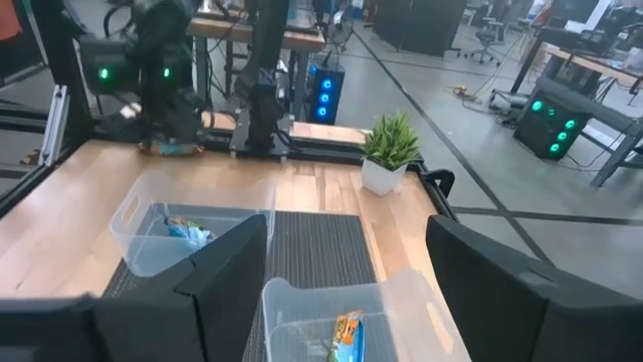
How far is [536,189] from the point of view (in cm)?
263.3

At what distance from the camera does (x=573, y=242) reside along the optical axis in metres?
2.110

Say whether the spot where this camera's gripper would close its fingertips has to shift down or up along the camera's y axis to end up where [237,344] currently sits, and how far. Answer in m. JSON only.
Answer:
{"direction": "down", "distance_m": 0.021}

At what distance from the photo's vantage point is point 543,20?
12.098 feet

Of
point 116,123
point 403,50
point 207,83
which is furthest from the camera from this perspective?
point 403,50

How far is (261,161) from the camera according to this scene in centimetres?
70.6

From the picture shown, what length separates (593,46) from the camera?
326.8 centimetres

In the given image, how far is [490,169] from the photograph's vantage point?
2.788 metres

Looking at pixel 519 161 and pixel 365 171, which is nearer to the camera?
pixel 365 171

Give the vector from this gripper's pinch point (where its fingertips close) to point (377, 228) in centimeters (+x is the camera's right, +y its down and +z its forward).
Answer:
(9.2, 6.8, 47.3)

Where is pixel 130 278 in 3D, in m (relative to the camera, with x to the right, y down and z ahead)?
(-0.248, 0.127, 0.422)

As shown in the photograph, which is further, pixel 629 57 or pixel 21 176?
pixel 629 57

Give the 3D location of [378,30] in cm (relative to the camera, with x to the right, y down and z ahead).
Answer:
(93.7, -240.7, 521.0)

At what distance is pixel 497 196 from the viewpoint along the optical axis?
7.982 ft

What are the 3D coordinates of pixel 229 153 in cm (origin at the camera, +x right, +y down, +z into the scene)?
(-19.7, -5.9, 71.0)

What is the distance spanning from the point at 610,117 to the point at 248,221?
377.5cm

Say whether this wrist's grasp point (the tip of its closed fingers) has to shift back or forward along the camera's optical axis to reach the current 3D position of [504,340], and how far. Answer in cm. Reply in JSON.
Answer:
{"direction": "back", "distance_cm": 3.9}

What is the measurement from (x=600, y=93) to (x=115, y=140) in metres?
4.147

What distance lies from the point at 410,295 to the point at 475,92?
4.708m

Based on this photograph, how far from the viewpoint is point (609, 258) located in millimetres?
2030

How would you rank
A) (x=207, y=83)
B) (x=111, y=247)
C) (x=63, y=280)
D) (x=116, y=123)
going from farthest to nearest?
(x=207, y=83) → (x=116, y=123) → (x=111, y=247) → (x=63, y=280)

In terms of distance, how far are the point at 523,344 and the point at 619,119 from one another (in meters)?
3.727

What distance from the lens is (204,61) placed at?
1.877 meters

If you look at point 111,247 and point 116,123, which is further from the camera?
point 116,123

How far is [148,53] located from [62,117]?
10.65 inches

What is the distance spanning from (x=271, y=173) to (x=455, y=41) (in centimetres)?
557.5

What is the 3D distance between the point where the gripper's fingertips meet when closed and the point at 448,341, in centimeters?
31.4
